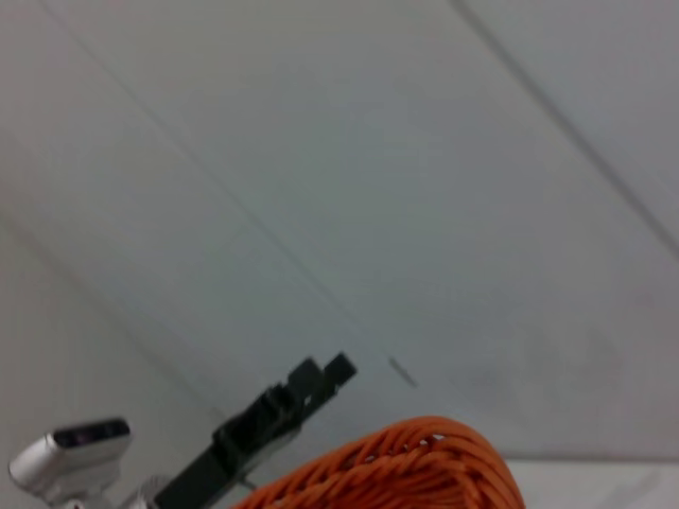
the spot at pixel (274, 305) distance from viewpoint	0.72m
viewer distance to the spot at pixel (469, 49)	0.43m
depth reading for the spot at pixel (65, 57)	0.66m
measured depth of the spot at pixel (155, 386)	0.92m
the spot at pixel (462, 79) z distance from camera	0.44m
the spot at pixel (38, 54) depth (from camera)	0.68m
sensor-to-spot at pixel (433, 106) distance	0.47m
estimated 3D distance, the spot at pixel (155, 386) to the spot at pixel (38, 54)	0.47m
